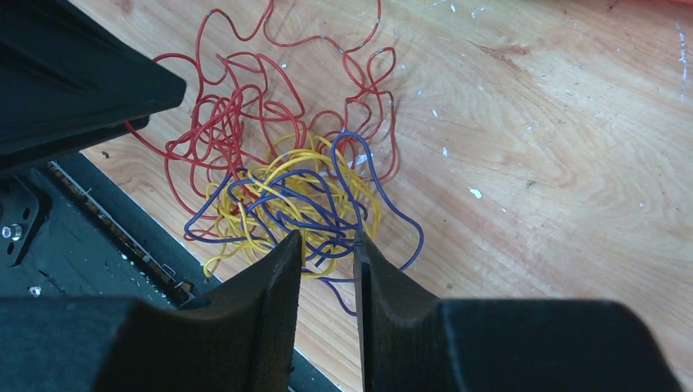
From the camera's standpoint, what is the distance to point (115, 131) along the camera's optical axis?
170 mm

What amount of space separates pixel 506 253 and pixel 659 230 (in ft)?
0.21

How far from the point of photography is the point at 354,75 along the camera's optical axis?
0.20 m

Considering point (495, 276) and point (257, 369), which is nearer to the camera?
point (257, 369)

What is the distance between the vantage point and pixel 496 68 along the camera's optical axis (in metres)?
0.17

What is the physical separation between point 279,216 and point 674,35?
0.646ft

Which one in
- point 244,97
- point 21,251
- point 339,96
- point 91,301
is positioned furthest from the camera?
point 21,251

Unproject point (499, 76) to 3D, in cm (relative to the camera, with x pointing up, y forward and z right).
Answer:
(5.9, 17.4, 7.8)

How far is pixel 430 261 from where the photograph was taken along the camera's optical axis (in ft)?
0.61

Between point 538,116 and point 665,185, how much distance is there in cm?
6.0

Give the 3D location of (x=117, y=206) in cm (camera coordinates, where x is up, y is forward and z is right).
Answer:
(-1.0, 26.9, -17.5)

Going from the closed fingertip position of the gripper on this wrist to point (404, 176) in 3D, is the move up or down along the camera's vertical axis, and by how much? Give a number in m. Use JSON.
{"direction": "up", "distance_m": 0.029}

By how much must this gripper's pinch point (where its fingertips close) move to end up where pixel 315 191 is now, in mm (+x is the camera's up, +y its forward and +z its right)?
(21, 42, -9)

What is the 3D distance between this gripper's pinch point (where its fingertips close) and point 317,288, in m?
0.07

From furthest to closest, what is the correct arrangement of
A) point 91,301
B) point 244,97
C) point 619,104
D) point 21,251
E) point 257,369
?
1. point 21,251
2. point 244,97
3. point 619,104
4. point 257,369
5. point 91,301

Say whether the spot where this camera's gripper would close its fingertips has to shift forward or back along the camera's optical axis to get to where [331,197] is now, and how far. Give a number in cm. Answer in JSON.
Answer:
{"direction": "forward", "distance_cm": 3.3}

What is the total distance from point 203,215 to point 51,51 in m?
0.13

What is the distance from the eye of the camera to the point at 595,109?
161 millimetres

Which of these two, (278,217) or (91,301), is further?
(278,217)

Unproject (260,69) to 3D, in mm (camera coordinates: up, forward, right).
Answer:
(78, 219, -52)

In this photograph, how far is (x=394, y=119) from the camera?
0.19 m

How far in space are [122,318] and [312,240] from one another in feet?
0.50

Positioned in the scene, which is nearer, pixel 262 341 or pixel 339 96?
pixel 262 341

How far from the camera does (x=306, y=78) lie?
0.683ft

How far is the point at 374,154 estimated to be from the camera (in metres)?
0.20

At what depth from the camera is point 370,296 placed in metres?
0.08

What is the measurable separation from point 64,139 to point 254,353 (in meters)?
0.15
